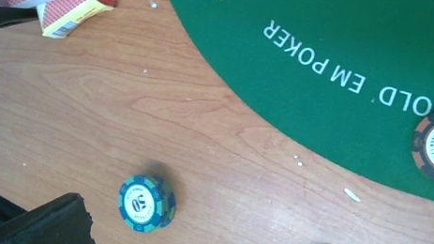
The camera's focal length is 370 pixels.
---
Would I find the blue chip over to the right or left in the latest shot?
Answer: left
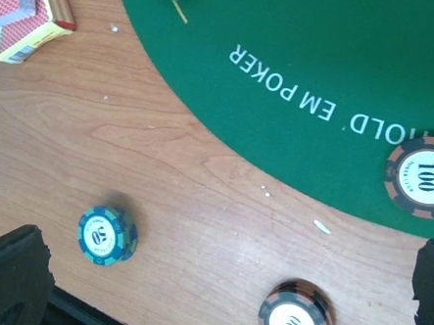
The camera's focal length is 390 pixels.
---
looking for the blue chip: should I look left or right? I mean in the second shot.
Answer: left
